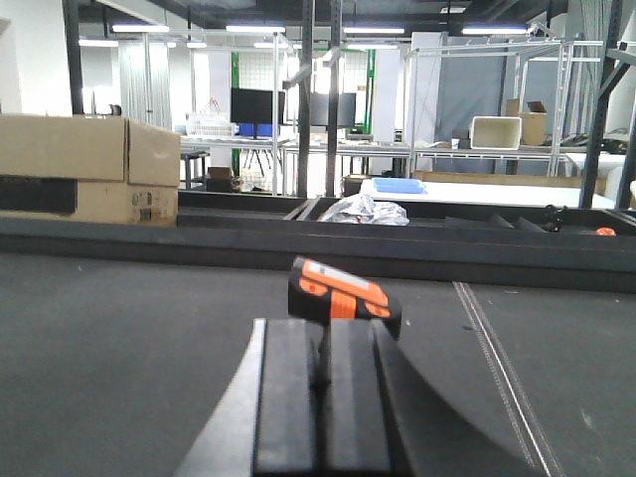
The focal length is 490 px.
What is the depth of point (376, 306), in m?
0.410
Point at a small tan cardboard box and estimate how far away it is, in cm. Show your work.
Position in the image: (122, 161)
Edge pixels: (86, 220), (90, 119)
Size in the image = √((90 - 86)² + (220 - 119)²) = 101 px
True size ≈ 21.5 cm
Depth = focal length · true size / size in the image = 490 · 21.5 / 101 = 104.3 cm
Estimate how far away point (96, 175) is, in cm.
103.7
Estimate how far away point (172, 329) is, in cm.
72.8
